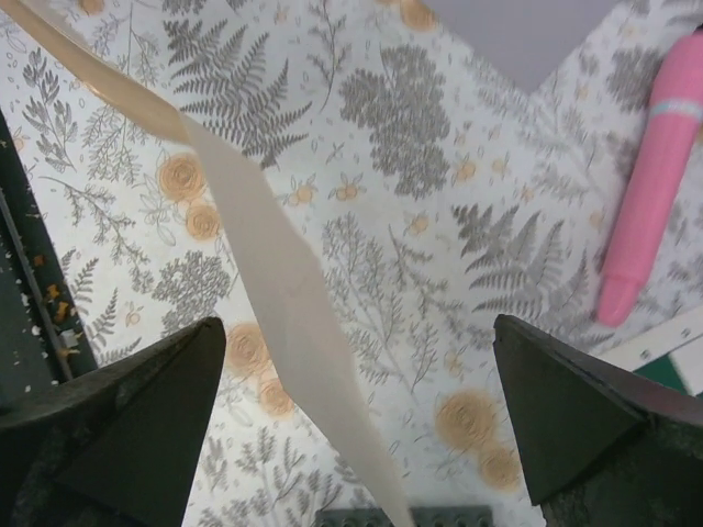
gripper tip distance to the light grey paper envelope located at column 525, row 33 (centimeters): 36
